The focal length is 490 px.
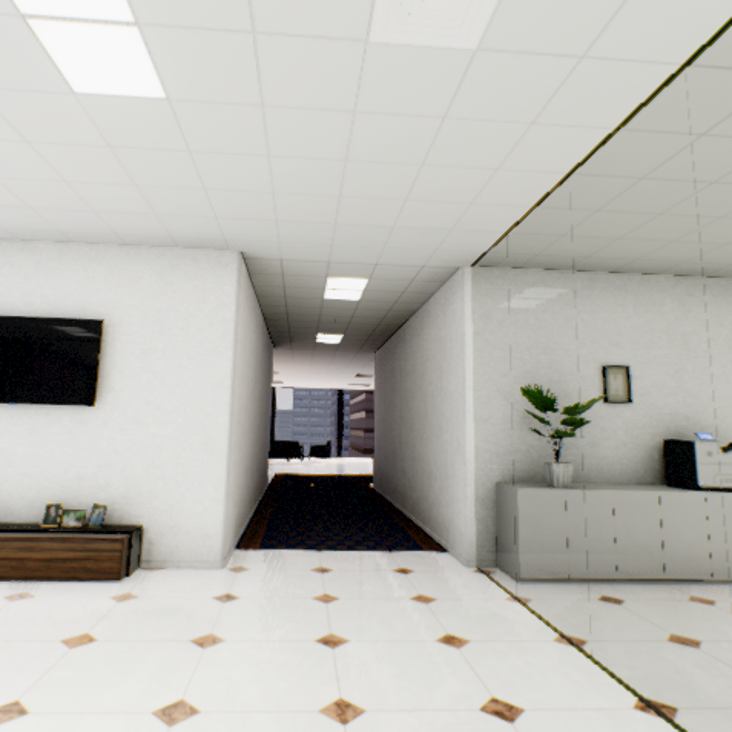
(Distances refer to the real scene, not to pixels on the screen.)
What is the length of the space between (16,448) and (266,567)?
253cm

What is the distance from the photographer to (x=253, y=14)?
6.59ft

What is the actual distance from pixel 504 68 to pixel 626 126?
94cm

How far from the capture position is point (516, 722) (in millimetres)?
2301

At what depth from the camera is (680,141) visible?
2996mm

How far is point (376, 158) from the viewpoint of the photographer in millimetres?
3139

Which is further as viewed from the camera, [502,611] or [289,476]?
[289,476]

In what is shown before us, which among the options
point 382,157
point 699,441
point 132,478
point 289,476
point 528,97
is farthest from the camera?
point 289,476

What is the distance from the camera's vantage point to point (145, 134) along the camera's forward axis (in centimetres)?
284

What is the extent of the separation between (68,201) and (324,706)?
3.87m

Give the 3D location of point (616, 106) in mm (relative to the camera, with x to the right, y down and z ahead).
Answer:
(1311, -1374, 2662)

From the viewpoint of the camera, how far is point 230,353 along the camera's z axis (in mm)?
4648

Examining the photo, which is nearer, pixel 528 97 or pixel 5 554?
pixel 528 97

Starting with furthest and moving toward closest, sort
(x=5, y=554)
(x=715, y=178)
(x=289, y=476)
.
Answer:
1. (x=289, y=476)
2. (x=5, y=554)
3. (x=715, y=178)

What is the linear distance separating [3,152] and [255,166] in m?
1.63

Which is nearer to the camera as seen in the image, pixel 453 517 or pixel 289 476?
pixel 453 517

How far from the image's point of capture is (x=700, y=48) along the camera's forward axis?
2.27 m

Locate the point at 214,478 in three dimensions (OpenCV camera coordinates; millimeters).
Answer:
(-1422, 1036, 4492)

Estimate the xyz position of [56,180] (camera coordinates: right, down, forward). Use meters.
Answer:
(-2.25, -1.34, 3.37)

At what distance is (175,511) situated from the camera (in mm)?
4410

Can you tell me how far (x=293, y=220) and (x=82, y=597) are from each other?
3333 millimetres

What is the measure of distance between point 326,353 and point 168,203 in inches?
310

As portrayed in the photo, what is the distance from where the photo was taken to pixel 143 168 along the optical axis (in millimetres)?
3219
